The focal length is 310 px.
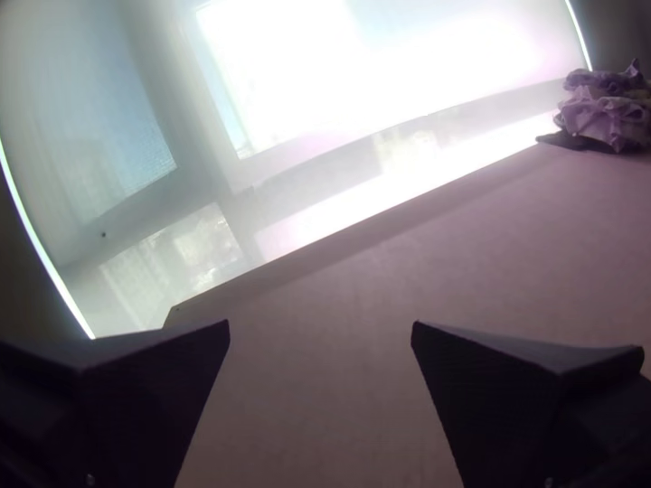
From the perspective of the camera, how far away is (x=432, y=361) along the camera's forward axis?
91 millimetres

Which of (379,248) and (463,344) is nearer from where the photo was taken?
(463,344)

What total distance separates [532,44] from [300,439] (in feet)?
3.604

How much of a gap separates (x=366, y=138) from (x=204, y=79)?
0.375 metres

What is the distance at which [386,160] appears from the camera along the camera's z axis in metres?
0.683

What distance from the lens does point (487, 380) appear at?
6.2 cm

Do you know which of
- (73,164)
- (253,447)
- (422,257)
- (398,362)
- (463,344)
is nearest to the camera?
(463,344)

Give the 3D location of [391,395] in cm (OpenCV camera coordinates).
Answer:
(4.7, 10.6, 19.8)

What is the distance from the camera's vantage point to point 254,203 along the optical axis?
2.153 feet

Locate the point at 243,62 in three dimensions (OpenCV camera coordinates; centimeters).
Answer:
(-16.9, -38.2, 56.0)

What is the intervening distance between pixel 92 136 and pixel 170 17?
319 mm

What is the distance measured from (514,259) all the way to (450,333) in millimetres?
247

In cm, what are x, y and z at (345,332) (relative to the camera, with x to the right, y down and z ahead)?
(1.9, 8.1, 28.0)

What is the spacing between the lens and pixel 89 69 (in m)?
0.473

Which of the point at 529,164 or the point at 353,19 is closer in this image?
the point at 529,164

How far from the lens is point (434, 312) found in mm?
259

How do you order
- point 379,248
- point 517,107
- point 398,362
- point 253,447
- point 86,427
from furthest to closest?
1. point 517,107
2. point 379,248
3. point 398,362
4. point 253,447
5. point 86,427

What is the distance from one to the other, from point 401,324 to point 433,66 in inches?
25.77

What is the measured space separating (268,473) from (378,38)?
77.3 cm

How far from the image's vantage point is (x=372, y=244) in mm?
420

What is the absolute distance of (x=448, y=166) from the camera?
71.4 centimetres

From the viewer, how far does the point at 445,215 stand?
41.4 centimetres

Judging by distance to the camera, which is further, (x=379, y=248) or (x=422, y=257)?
(x=379, y=248)
